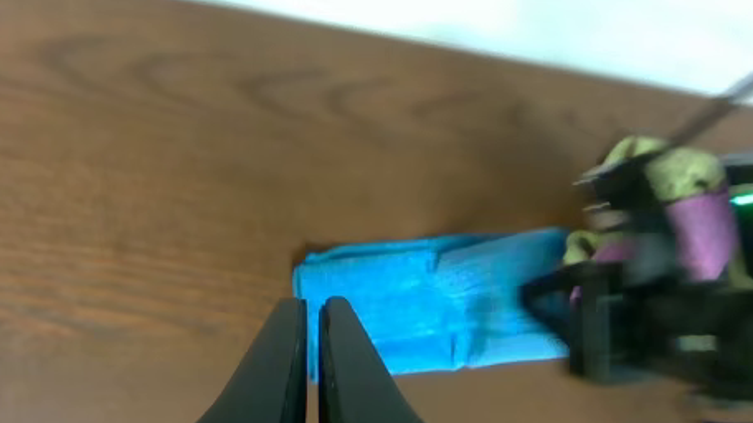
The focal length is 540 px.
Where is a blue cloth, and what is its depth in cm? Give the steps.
Position in the image: (428, 289)
Edge pixels: (427, 240), (438, 369)
Size in pixels = √((438 − 427)² + (369 − 240)²) = 129 px
Physical size ≈ 11.7 cm
Distance = focal length × physical size ÷ size in pixels = 540 × 11.7 ÷ 129 = 49.0 cm
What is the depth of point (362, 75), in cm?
62.5
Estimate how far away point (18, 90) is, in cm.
48.5
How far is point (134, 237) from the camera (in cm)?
46.1
